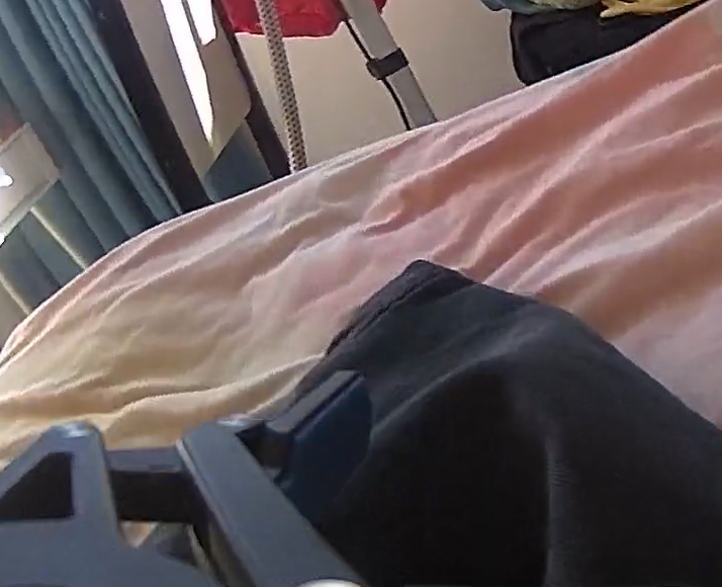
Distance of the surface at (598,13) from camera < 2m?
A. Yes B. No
A
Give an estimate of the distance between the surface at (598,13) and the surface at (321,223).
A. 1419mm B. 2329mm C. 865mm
C
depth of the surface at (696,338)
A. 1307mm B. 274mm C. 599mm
B
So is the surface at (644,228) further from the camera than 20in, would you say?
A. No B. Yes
A
